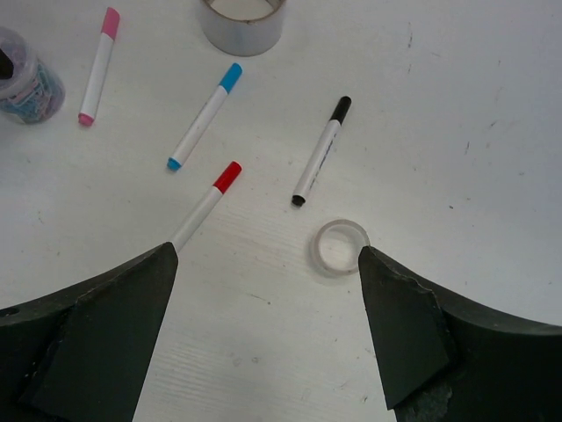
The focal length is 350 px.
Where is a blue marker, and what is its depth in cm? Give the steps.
Pixel: (202, 122)
Opposite edges: (171, 169), (239, 65)
Apparent size = sqrt((239 - 171)^2 + (169 - 65)^2) = 124 px
Physical size: about 12.3 cm
Distance = focal length * physical size / apparent size = 350 * 12.3 / 124 = 34.7 cm
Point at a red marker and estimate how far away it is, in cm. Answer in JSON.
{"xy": [207, 202], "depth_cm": 30.7}
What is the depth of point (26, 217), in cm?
29.3
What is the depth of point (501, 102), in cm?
37.1
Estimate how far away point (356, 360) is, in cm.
29.8
